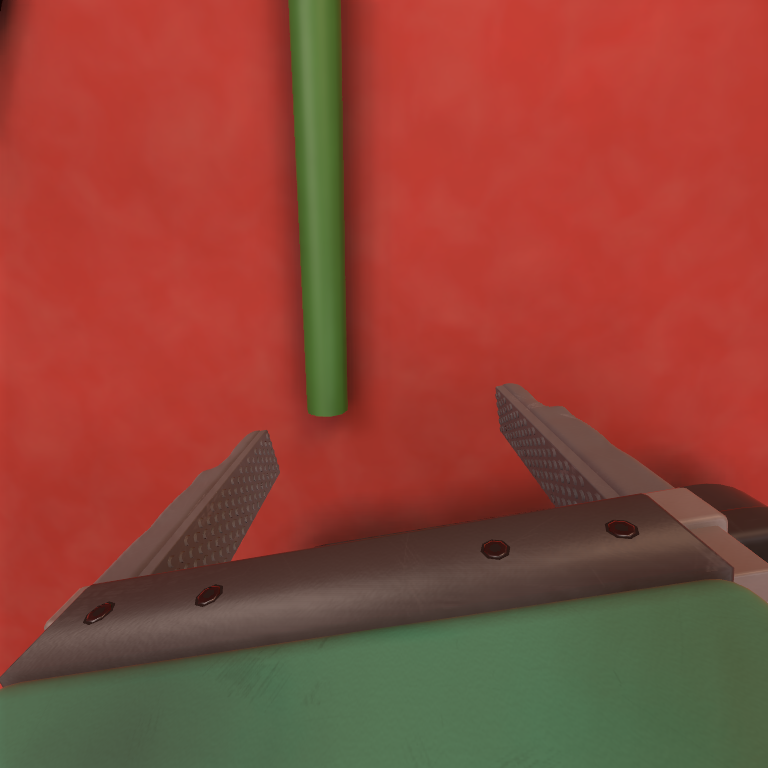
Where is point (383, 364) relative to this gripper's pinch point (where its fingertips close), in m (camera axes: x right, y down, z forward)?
(0.000, -0.040, 0.158)

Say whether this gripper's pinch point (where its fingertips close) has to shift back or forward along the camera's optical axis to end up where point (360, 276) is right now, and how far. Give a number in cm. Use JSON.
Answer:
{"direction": "forward", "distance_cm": 13.8}

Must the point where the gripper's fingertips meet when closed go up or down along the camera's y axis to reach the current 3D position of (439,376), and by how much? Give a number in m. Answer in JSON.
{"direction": "up", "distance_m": 0.029}

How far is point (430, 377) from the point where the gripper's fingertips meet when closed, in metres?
0.168

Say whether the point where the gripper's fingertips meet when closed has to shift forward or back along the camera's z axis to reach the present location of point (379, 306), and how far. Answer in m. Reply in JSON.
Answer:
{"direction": "forward", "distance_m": 0.145}

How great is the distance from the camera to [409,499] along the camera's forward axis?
0.378m

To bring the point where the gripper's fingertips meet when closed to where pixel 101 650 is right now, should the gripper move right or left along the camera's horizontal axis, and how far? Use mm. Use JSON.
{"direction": "left", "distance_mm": 45}

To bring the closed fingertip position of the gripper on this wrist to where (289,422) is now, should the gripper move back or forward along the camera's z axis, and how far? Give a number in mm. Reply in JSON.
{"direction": "forward", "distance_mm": 175}

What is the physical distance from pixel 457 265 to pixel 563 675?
30.9cm

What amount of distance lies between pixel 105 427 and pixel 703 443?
1.863 ft

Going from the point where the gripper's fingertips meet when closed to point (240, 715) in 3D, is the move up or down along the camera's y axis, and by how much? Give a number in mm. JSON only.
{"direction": "down", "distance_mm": 17}

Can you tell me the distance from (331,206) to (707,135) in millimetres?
292

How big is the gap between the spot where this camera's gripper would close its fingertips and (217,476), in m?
0.076

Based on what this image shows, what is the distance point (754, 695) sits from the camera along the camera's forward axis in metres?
0.037

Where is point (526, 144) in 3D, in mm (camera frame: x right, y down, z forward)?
(111, -186, 294)

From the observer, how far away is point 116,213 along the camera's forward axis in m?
0.313

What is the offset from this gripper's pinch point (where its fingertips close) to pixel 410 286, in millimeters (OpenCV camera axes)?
(23, -106, 140)

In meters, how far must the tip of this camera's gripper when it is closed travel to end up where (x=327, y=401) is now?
0.141

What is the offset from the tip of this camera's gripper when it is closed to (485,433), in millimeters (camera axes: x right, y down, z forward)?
(96, 24, 174)

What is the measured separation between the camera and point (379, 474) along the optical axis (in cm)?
37.2
